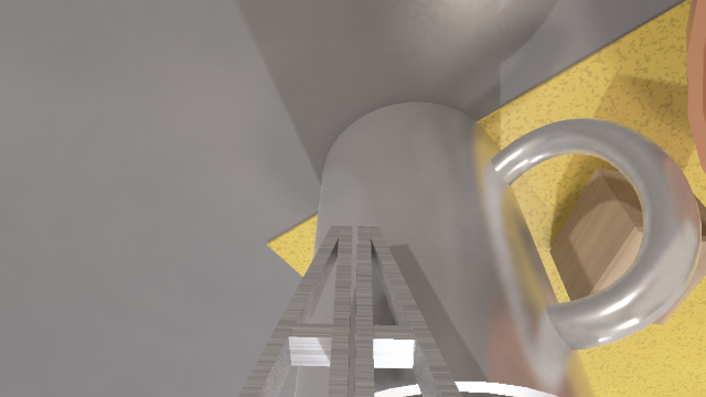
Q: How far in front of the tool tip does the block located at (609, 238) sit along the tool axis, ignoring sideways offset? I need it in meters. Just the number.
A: 0.046
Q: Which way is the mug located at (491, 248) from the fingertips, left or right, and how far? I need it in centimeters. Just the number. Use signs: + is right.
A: +3.1
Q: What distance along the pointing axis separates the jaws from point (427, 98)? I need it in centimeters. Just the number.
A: 7.5
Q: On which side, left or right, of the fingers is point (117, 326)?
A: left
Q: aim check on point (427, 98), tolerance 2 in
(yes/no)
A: Yes
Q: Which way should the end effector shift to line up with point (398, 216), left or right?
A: right
